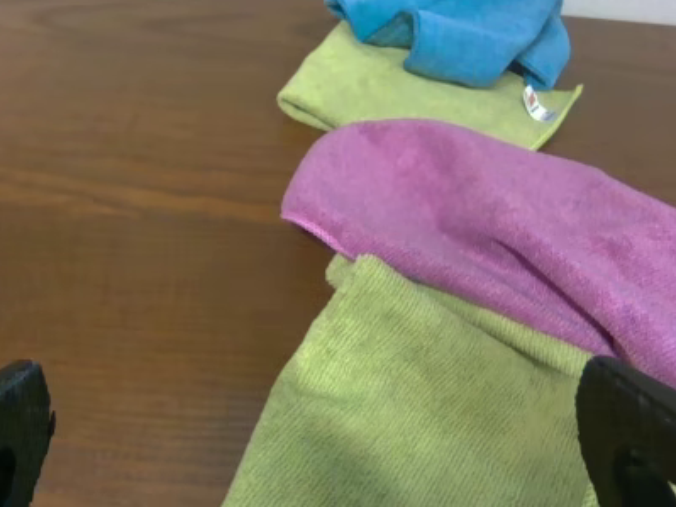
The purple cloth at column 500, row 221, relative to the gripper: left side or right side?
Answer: Hmm, right.
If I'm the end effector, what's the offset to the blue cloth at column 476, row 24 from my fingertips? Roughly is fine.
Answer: 14 cm to the right, 2 cm up and 39 cm forward.
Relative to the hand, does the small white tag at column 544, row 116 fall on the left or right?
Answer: From what I can see, right.
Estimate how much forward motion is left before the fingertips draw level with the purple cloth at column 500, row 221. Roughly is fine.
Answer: That'd be 17 cm.
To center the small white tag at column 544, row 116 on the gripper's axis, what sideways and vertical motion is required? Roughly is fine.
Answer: It's 18 cm to the right and 5 cm down.
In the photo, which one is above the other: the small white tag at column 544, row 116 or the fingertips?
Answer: In the photo, the small white tag at column 544, row 116 is above the fingertips.
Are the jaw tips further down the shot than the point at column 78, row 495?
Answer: No.
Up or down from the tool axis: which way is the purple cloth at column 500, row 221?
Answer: For pointing at the purple cloth at column 500, row 221, the required vertical shift in the gripper's own frame is down.
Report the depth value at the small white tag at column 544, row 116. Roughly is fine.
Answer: The depth is 43 cm.
